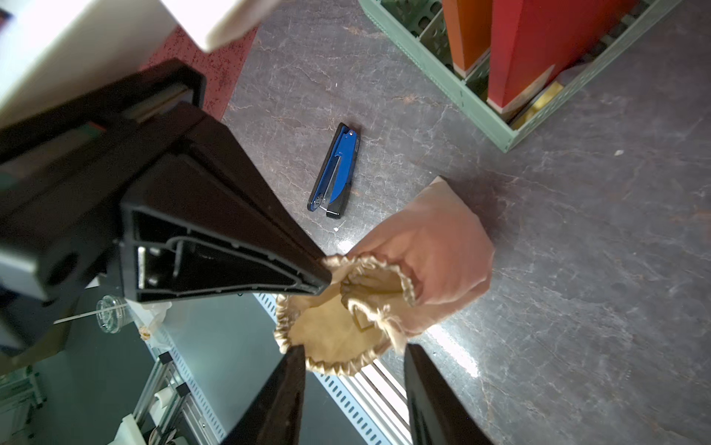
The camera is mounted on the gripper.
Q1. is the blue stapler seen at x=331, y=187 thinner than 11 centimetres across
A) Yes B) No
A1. A

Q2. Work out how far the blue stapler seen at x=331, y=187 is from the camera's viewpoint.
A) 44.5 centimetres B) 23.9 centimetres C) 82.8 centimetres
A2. A

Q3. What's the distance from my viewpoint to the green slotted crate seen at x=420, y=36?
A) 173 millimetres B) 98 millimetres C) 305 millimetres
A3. C

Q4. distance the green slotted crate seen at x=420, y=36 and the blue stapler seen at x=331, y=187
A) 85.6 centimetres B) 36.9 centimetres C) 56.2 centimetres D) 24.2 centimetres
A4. D

